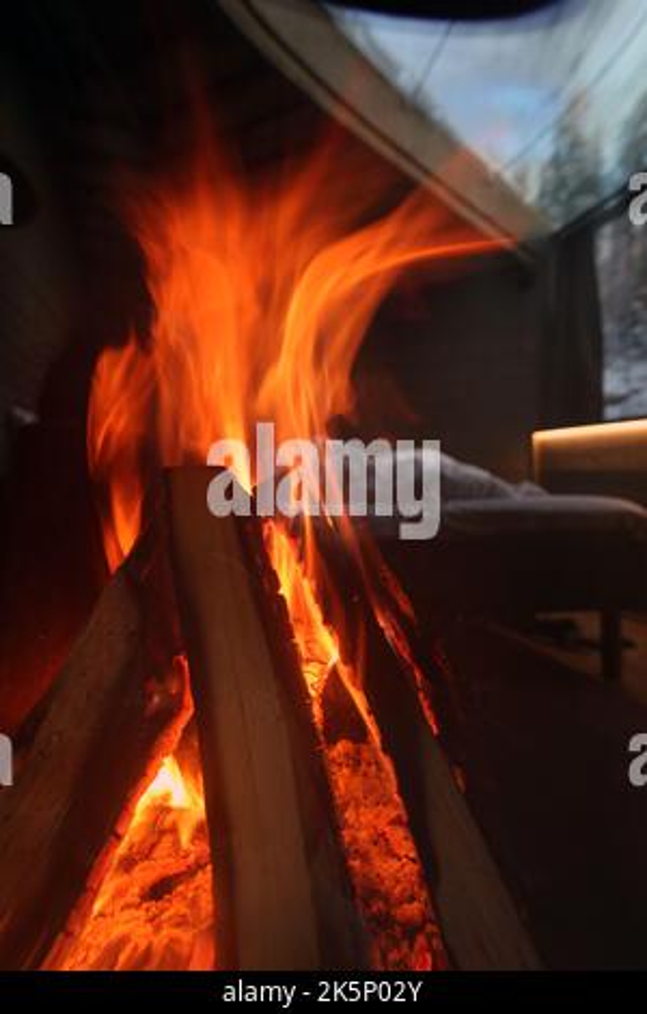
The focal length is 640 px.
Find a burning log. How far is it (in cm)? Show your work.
Pixel: (255, 754)
Edges: (199, 469), (303, 965)
Apparent size = √((303 − 199)² + (965 − 469)²) = 507 px
Real size ≈ 28.0 cm
Depth = focal length × real size ÷ apparent size = 640 × 28.0 ÷ 507 = 35.3 cm
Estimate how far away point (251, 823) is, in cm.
33.8
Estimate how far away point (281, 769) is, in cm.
35.4
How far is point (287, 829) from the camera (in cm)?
33.7
